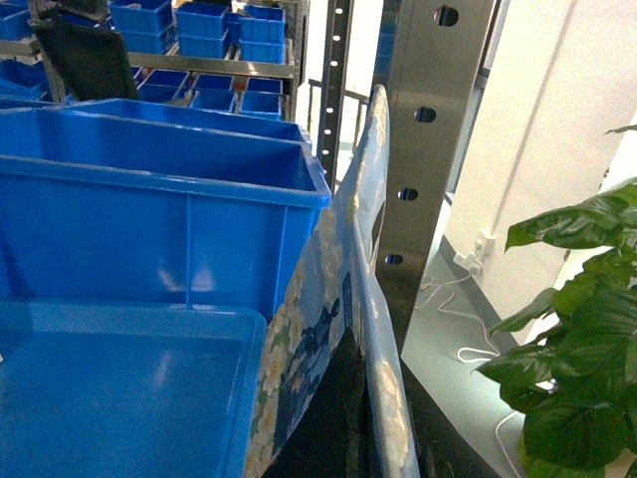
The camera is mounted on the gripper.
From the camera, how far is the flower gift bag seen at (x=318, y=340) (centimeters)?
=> The depth is 13.4 cm.
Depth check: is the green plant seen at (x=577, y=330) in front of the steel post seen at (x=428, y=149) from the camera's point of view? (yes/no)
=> no
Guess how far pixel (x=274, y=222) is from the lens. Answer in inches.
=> Pixel (x=274, y=222) sits about 16.7 in away.
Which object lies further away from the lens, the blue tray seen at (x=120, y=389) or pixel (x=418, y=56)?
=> That would be the blue tray seen at (x=120, y=389).
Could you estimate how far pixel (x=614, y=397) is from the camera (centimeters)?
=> The depth is 80.0 cm.
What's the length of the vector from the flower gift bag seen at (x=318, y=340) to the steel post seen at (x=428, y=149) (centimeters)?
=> Straight line: 15.2 cm.
